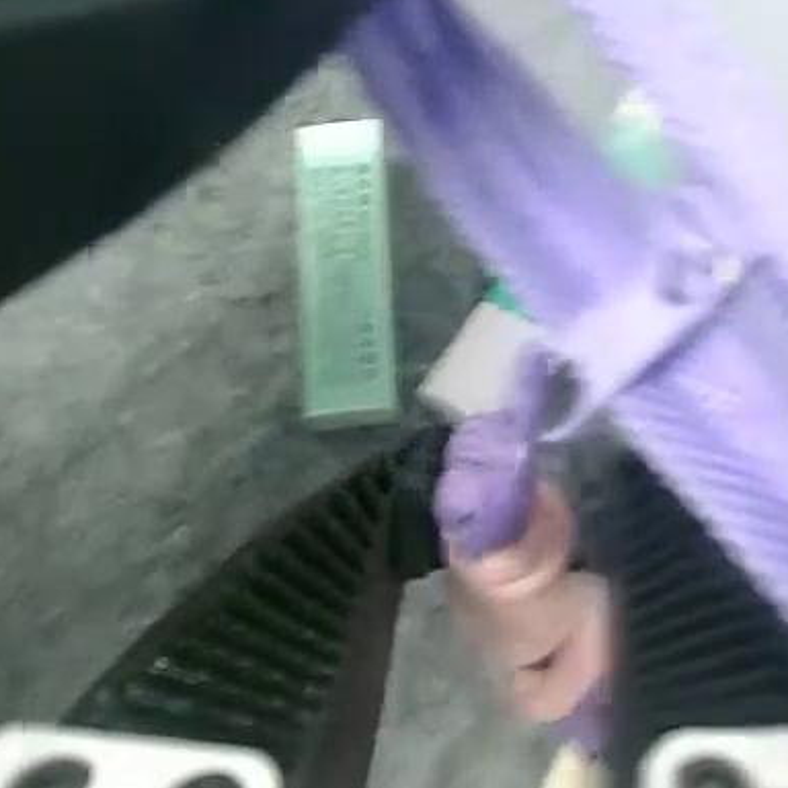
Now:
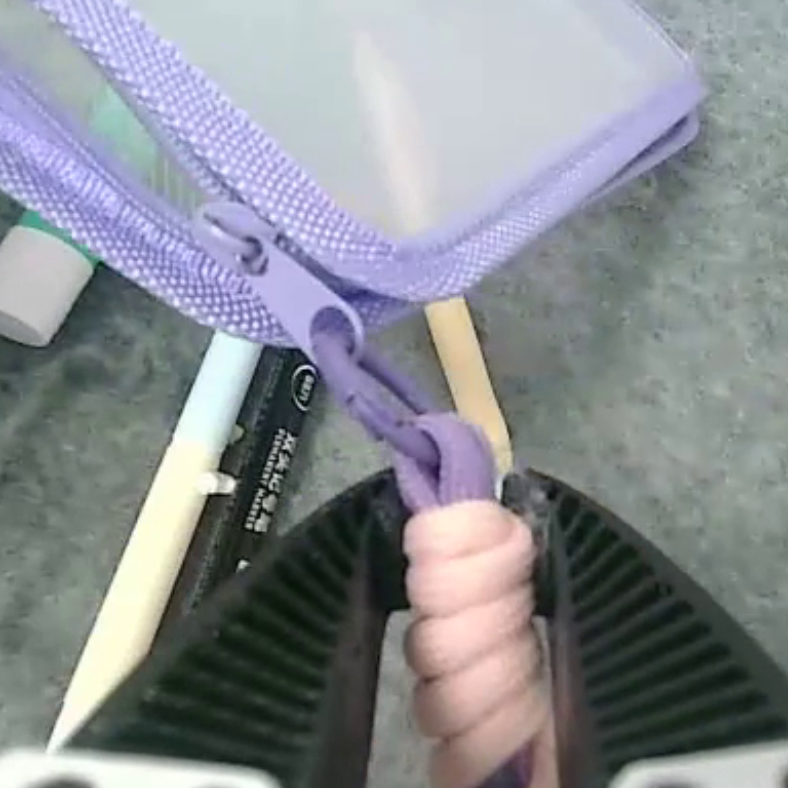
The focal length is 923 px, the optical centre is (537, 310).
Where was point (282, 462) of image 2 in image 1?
hidden
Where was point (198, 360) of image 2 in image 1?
hidden
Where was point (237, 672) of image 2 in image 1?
on the gripper
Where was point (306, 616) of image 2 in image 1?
on the gripper
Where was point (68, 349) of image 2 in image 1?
hidden
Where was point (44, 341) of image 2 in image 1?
hidden
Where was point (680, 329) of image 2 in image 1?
out of view
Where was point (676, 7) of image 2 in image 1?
out of view
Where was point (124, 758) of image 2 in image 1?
on the gripper
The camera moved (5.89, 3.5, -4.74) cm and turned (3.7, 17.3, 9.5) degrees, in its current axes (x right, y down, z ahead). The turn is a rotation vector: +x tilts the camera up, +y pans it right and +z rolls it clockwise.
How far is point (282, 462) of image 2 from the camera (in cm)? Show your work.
In image 1: hidden, so can't triangulate
Depth ~ 21.7 cm
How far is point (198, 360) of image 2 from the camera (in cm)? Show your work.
In image 1: hidden, so can't triangulate
Depth ~ 22.7 cm
